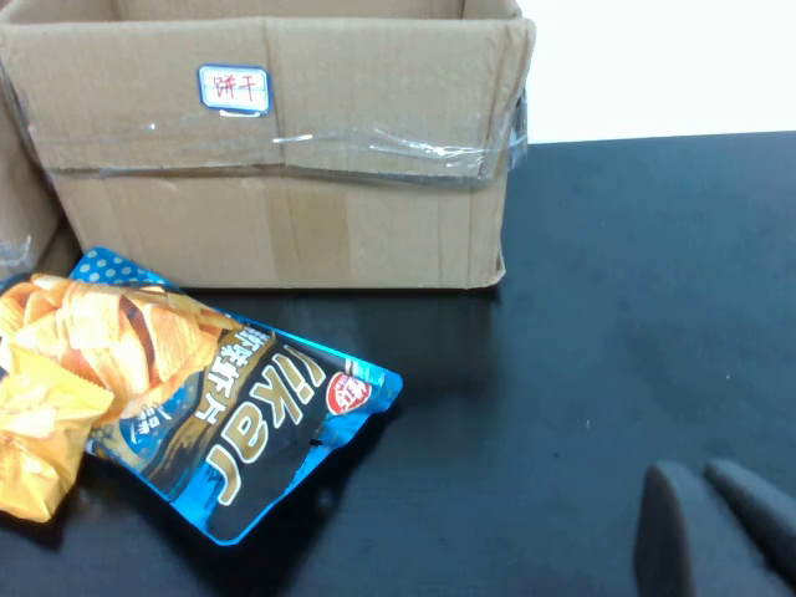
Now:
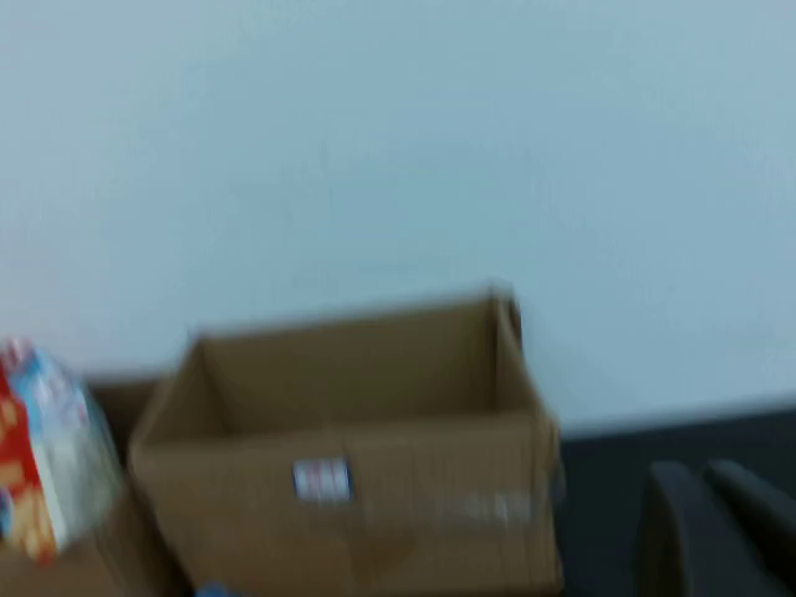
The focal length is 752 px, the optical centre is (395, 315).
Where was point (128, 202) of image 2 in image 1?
out of view
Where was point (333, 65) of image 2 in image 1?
out of view
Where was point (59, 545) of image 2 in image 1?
out of view
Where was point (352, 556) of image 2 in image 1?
[264, 204]
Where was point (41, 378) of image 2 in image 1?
out of view
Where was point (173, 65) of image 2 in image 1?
out of view
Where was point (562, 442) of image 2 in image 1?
hidden
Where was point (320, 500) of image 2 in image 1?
[230, 113]
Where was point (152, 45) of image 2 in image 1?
out of view
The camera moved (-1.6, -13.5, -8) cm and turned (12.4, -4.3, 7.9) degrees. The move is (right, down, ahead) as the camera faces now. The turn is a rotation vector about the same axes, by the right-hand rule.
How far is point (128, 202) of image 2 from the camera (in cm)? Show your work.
Same point in image 1: out of view, so can't triangulate
Depth: about 63.1 cm
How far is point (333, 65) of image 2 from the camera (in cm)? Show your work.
Same point in image 1: out of view, so can't triangulate
Depth: about 57.9 cm
